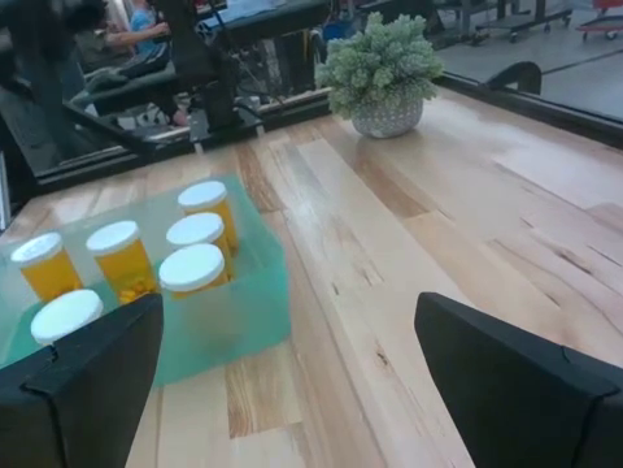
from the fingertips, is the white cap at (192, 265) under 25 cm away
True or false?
True.

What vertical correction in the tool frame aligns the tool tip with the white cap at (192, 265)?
Down 5.9 cm.

